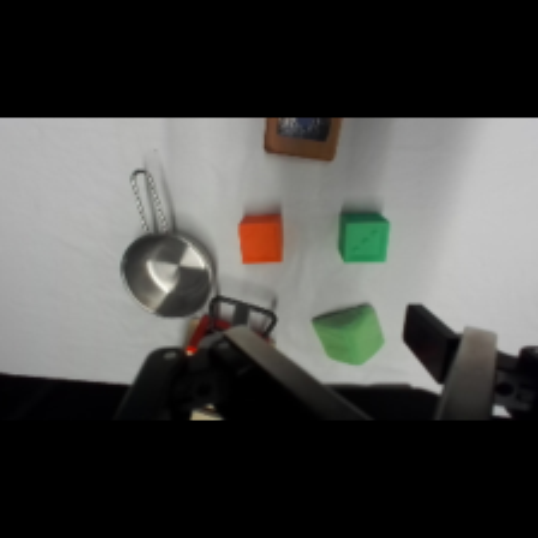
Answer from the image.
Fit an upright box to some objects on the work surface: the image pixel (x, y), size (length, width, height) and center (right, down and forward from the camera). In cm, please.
green cube: [363, 236]; [6.1, 5.8, 5.3]; [12.6, -4.7, 40.3] cm
green cube: [351, 337]; [9.6, 8.0, 4.5]; [13.1, 10.6, 46.6] cm
metal pan: [169, 272]; [21.2, 14.4, 3.7]; [-14.8, -2.7, 43.9] cm

